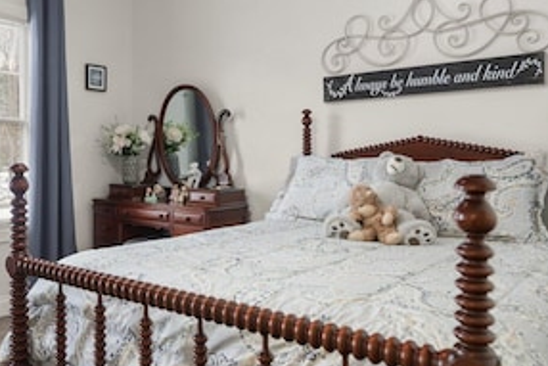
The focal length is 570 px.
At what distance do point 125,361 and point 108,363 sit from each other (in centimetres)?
7

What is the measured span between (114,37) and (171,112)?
0.84m

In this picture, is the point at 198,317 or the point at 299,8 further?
the point at 299,8

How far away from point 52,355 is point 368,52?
2.66 metres

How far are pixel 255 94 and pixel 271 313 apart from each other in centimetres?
298

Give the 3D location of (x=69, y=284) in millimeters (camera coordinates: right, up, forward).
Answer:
(-644, -320, 1720)

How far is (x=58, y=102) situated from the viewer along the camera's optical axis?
3926mm

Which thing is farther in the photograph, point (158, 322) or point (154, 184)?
point (154, 184)

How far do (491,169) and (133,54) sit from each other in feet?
10.0

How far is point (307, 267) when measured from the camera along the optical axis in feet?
6.46

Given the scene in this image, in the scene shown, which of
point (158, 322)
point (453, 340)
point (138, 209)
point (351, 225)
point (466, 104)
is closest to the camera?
point (453, 340)

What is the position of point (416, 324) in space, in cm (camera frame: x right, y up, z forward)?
(31, -32, 138)

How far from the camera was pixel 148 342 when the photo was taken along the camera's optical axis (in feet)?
5.17

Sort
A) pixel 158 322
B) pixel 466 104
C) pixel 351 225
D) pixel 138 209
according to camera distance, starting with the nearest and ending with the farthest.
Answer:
1. pixel 158 322
2. pixel 351 225
3. pixel 466 104
4. pixel 138 209

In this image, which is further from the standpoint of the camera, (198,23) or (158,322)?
(198,23)

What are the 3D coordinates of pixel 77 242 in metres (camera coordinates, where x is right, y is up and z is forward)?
(-1.58, -0.48, 4.37)

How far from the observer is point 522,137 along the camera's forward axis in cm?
328

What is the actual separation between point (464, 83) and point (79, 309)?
248 cm

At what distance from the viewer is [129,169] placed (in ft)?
15.1

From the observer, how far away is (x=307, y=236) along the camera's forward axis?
8.90ft

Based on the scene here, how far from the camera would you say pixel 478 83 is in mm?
3331

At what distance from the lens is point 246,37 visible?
4160 mm

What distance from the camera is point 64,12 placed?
4032mm
